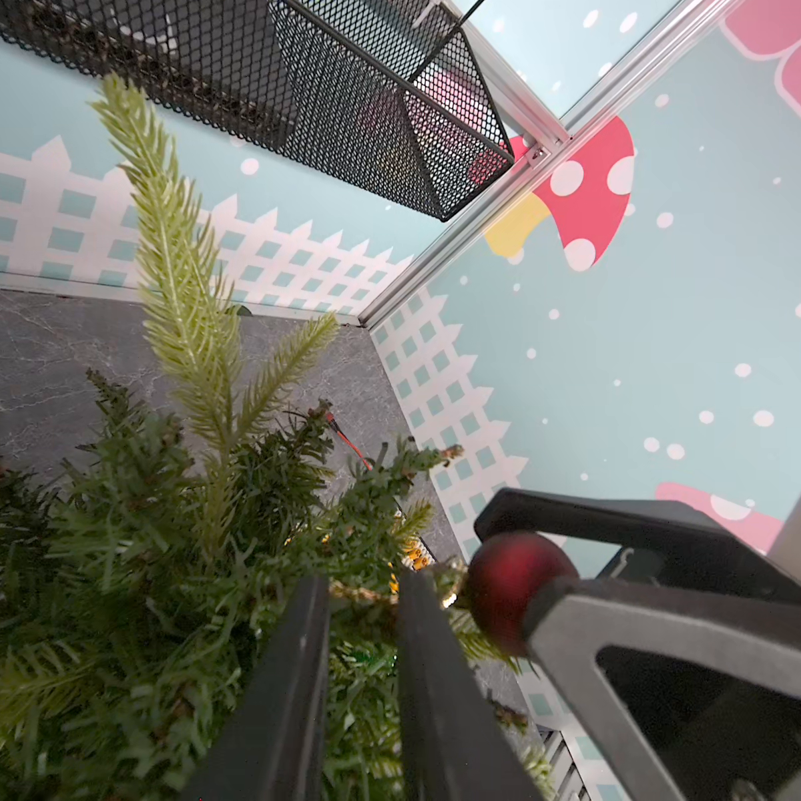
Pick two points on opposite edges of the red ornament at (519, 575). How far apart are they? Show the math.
Actual size: about 2.6 cm
Opposite edges: (482, 631), (545, 537)
Size in pixels = sqrt((545 - 482)^2 + (631 - 537)^2) = 113 px
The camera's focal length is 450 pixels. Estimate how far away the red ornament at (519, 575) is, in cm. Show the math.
Distance from the camera = focal length * actual size / size in pixels = 450 * 2.6 / 113 = 10.4 cm
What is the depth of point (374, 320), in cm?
89.1
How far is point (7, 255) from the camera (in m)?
0.454
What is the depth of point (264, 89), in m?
0.232
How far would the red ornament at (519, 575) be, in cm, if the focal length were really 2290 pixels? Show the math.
Distance from the camera = focal length * actual size / size in pixels = 2290 * 2.6 / 113 = 52.7 cm
